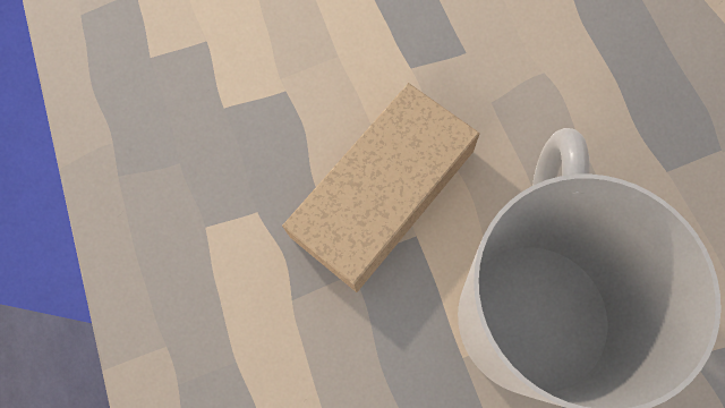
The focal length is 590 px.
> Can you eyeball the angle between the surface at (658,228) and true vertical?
Approximately 2°
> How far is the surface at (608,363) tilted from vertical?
Approximately 3°
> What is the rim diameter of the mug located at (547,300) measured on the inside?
Approximately 75 millimeters
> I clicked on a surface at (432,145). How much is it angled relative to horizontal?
Approximately 0°
